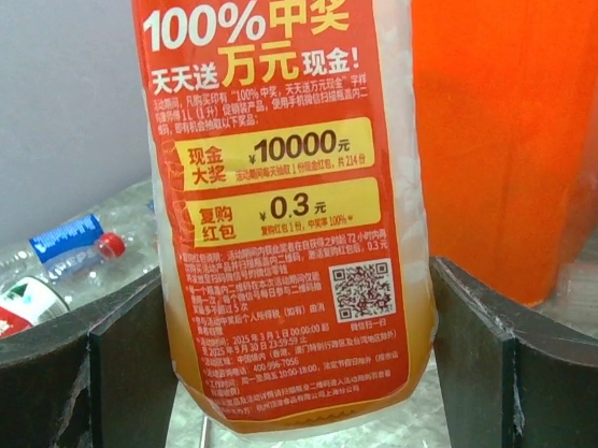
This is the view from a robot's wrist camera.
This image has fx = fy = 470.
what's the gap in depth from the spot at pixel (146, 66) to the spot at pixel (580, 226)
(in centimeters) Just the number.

33.8

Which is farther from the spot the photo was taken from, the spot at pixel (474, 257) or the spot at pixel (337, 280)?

spot at pixel (474, 257)

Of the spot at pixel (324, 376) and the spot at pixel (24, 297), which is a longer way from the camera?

spot at pixel (24, 297)

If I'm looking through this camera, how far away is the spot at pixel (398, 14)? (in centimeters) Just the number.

9.1

